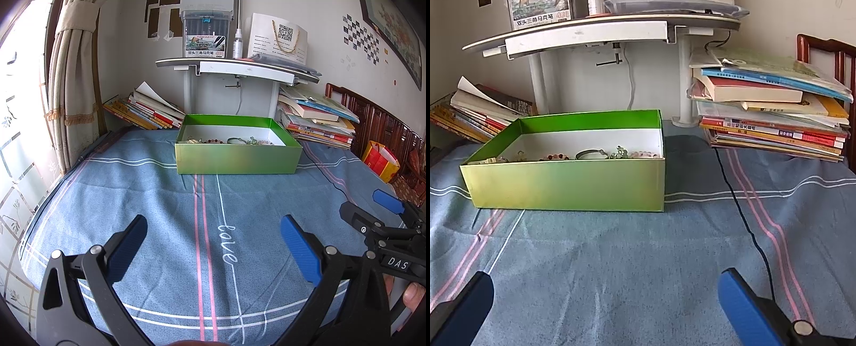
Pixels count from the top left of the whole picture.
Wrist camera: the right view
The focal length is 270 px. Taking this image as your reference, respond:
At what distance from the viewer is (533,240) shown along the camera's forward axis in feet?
0.954

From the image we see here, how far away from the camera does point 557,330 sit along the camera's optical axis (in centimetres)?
19.0

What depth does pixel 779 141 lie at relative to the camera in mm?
469

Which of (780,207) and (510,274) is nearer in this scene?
(510,274)

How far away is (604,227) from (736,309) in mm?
242

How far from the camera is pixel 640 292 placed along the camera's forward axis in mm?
230

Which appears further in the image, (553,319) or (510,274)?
(510,274)

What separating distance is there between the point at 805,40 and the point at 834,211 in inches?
19.76

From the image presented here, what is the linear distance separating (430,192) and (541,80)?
14.21 inches

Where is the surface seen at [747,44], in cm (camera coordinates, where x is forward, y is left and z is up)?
(59.8, -27.1, 32.8)

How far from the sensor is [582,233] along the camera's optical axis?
0.305m

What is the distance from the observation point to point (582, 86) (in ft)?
2.183

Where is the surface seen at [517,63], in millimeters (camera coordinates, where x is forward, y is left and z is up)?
(629, 325, 304)

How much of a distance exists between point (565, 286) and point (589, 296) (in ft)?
0.092

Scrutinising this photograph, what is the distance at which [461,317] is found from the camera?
6.3 centimetres

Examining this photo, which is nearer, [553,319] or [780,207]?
[553,319]

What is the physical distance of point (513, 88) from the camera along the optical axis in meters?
0.661
